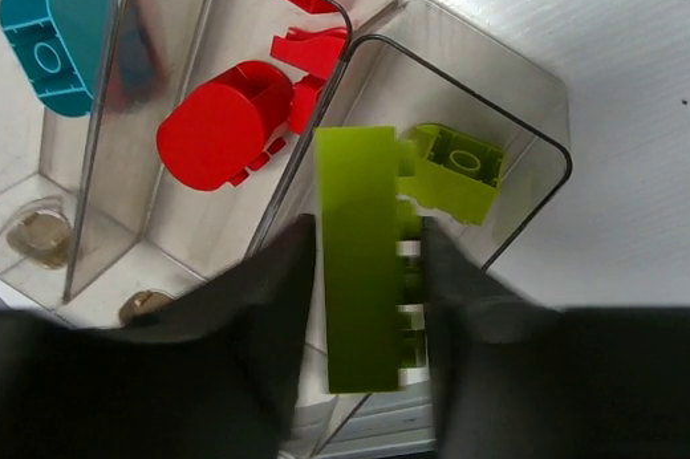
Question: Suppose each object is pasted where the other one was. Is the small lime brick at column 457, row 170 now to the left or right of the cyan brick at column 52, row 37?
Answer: Left.

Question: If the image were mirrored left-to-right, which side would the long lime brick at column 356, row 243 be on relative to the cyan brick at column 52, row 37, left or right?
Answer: Left.

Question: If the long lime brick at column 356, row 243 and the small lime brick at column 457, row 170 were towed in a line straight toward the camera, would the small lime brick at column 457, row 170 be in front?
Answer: No.

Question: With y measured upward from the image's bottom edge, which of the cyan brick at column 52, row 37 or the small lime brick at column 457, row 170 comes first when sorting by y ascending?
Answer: The small lime brick.

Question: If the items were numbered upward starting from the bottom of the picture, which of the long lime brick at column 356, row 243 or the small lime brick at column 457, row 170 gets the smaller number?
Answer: The long lime brick.

